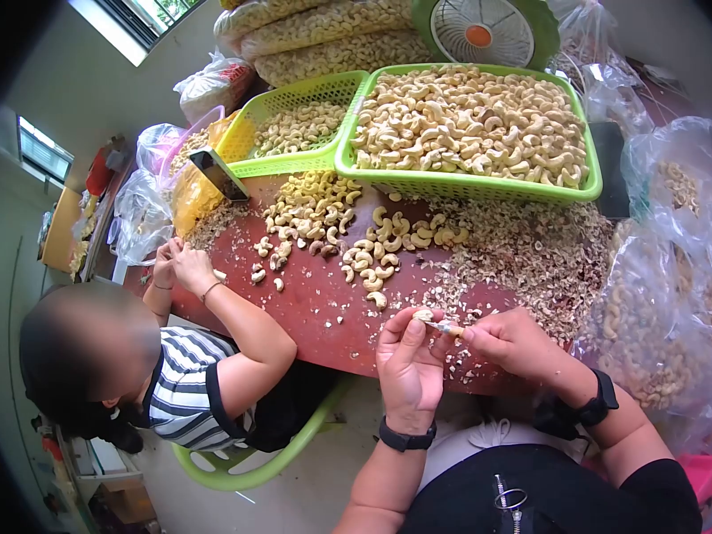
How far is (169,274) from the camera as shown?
43.7cm

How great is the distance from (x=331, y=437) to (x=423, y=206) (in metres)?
0.855

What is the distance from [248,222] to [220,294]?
8.16 inches

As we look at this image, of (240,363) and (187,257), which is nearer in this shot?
(240,363)

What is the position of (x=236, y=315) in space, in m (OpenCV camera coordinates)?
(-0.161, 0.062, 0.340)

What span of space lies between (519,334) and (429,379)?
0.343ft

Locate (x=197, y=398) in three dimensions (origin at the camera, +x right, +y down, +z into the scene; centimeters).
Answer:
(-21.2, 16.7, 28.4)

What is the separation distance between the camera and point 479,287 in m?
0.322

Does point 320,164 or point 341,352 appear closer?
point 341,352

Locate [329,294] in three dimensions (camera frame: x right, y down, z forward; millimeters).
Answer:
(-38, 40, 397)

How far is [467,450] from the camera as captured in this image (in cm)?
29.6

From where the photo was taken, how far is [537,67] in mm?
293

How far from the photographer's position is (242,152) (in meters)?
0.574

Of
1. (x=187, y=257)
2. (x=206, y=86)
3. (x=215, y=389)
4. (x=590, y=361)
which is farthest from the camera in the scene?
(x=206, y=86)

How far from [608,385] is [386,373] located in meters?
0.251

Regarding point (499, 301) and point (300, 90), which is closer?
point (499, 301)

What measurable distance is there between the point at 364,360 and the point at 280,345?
11.5 cm

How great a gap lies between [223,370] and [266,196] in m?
0.340

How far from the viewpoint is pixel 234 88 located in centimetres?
66.2

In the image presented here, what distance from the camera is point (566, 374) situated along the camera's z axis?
19.0cm

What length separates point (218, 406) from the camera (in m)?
0.291

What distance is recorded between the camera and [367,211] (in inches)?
16.80

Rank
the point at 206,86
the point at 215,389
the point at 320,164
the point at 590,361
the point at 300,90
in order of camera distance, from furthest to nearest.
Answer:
the point at 206,86 > the point at 300,90 > the point at 320,164 > the point at 215,389 > the point at 590,361
